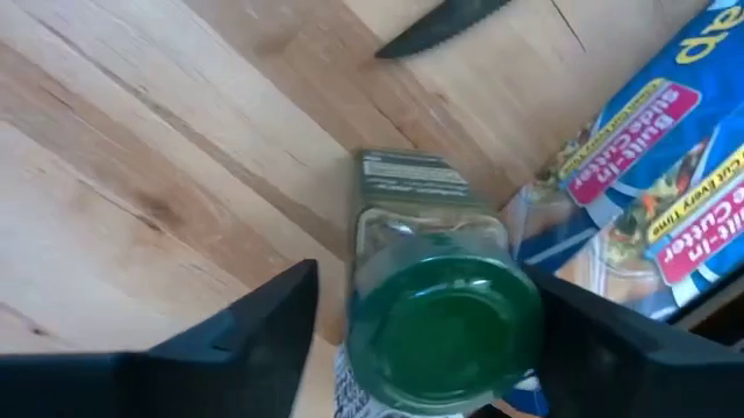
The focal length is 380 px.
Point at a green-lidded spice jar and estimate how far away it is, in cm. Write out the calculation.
Location: (443, 347)
Endpoints: (351, 283), (538, 296)
Span in pixels = sqrt((538 - 351)^2 + (296 - 283)^2) = 187 px
True span: about 3.9 cm
Depth = focal length * true span / span in pixels = 380 * 3.9 / 187 = 7.9 cm
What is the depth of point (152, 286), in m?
0.19
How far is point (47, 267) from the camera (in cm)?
18.0
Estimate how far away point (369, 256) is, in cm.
8.8
